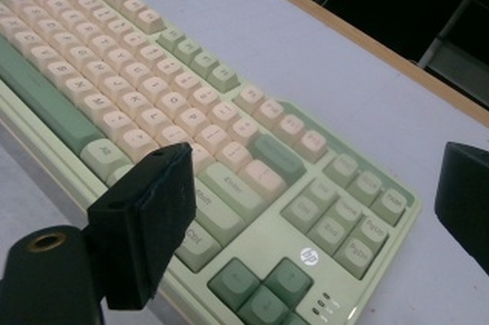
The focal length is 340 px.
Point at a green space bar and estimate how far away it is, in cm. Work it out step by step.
Pixel: (65, 120)
Edges: (23, 99), (43, 78)
Apparent size = sqrt((43 - 23)**2 + (99 - 78)**2) = 29 px
Physical size ~ 1.7 cm
Depth = focal length * physical size / apparent size = 340 * 1.7 / 29 = 19.9 cm
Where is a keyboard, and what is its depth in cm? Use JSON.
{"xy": [102, 85], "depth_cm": 21.5}
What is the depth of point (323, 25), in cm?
45.7
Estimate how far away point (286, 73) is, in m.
0.347
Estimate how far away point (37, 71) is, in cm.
20.8
